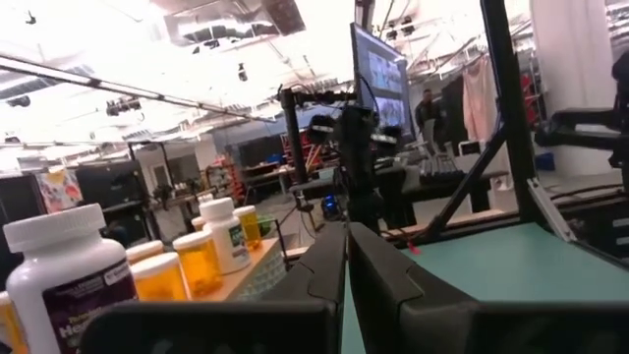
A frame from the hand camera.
depth reading for pixel (579, 199): 60.6 cm
depth reading for pixel (534, 203): 59.0 cm
depth reading for pixel (103, 27): 340.6 cm
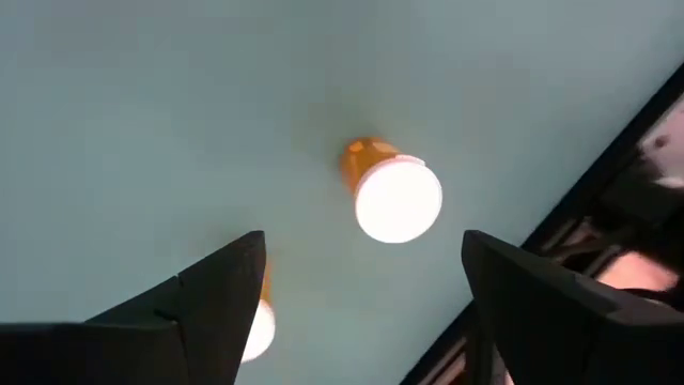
depth reading for pixel (329, 323): 28.2 cm
depth reading for pixel (402, 231): 18.8 cm
depth reading for pixel (514, 309): 8.1 cm
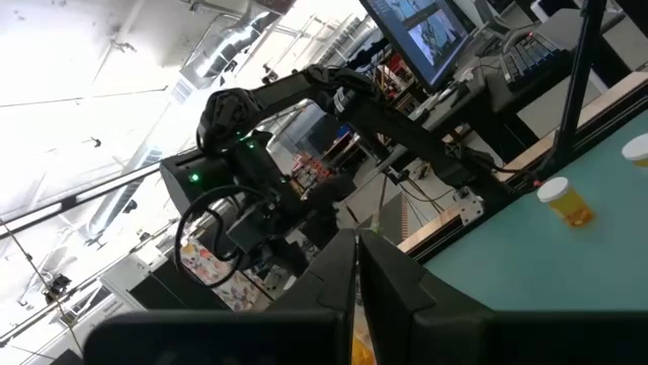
depth reading for pixel (107, 307): 425.2 cm
depth reading for pixel (326, 138): 433.1 cm
depth reading for pixel (135, 81): 321.2 cm
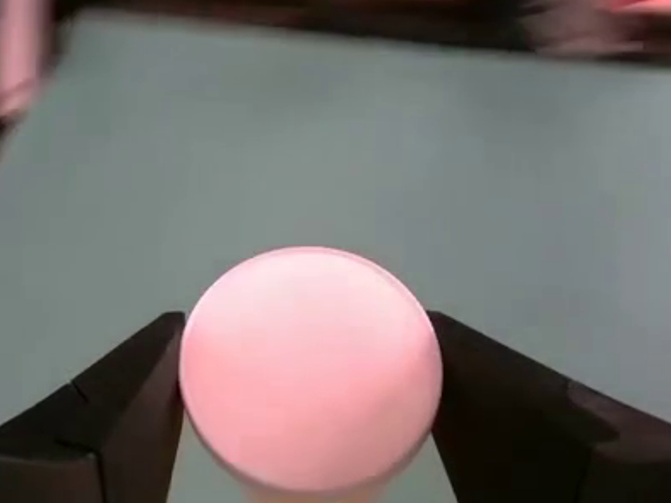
depth reading for pixel (184, 136): 38.8 cm
depth reading for pixel (490, 434): 8.2 cm
depth reading for pixel (642, 90): 44.2 cm
